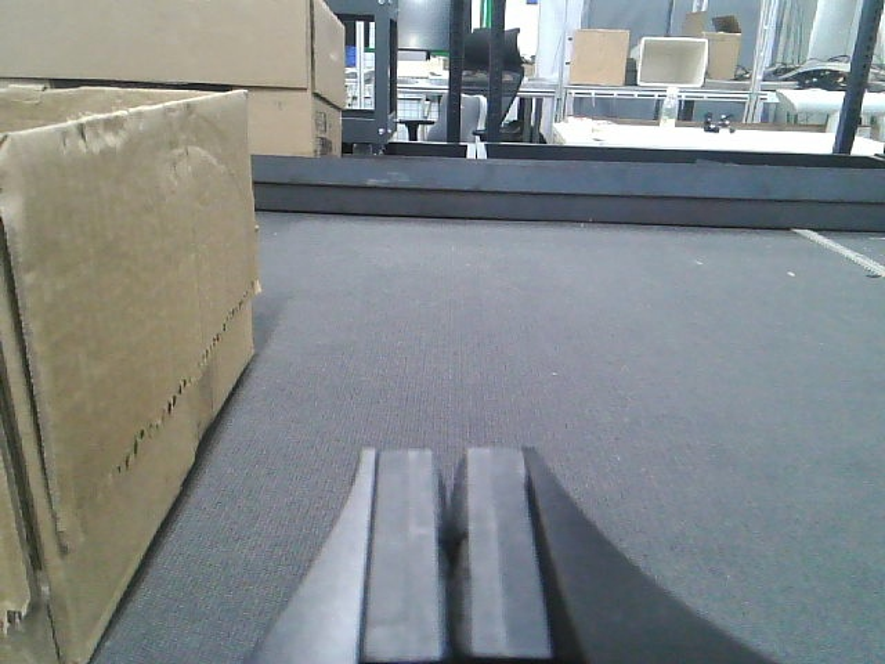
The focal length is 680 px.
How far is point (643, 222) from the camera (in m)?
0.935
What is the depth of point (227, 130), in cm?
42.4
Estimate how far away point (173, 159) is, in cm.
33.5
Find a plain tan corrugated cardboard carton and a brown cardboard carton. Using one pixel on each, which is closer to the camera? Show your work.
Plain tan corrugated cardboard carton: pixel (127, 238), depth: about 28.4 cm
Brown cardboard carton: pixel (293, 123), depth: about 93.0 cm
Comparison: 28.4 < 93.0
Answer: plain tan corrugated cardboard carton
